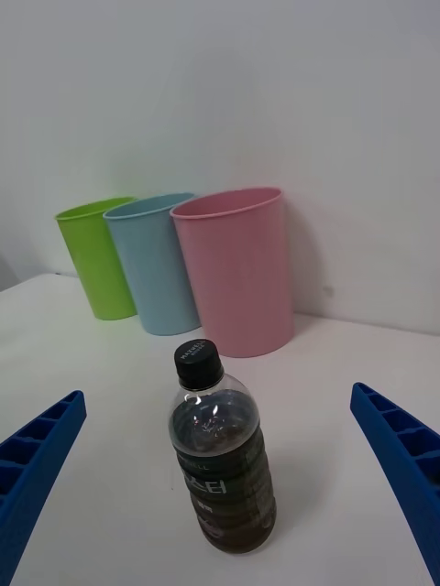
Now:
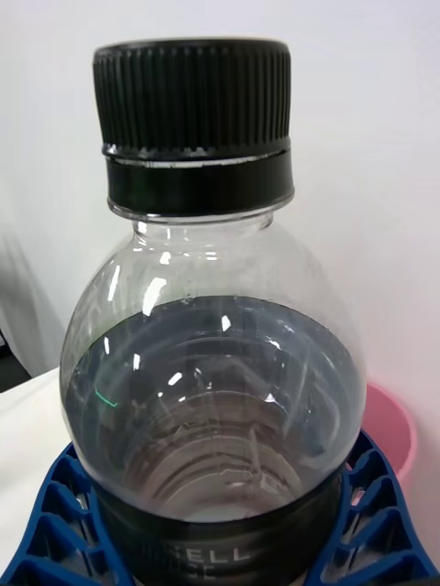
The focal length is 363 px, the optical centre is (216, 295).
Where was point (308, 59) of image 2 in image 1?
out of view
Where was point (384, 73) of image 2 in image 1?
out of view
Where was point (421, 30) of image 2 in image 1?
out of view
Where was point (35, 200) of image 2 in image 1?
out of view
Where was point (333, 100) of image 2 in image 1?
out of view
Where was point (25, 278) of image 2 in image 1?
out of view
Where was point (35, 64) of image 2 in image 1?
out of view
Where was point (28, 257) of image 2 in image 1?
out of view
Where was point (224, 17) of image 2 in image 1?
out of view
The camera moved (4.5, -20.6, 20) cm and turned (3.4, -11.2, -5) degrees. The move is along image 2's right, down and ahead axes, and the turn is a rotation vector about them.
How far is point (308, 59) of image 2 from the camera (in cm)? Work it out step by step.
Match in image 1: out of view, so can't triangulate
Depth by eye: about 28.9 cm
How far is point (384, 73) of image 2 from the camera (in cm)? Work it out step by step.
Match in image 1: out of view, so can't triangulate
Depth by eye: about 25.4 cm
